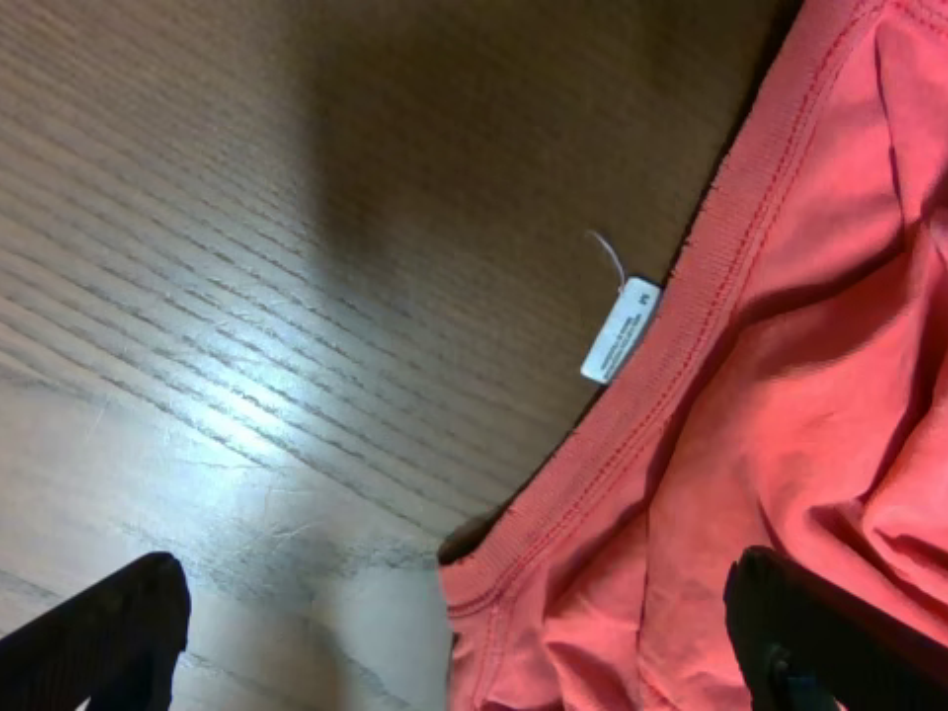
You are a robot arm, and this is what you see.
Q1. Tell me the sideways offset of the white tag at pixel (619, 336) relative to the end effector. (Unit: mm) No need to be exact. Positive means right.
A1. +47

Q2. The red cloth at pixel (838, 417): how far in front of the fingers, along the direction the hand points? (Unit: mm) No need to be exact.
A2. 77

Q3. tcp to the white tag at pixel (619, 336) along the approach axis, how far
(Unit: mm) No need to be exact.
A3. 100

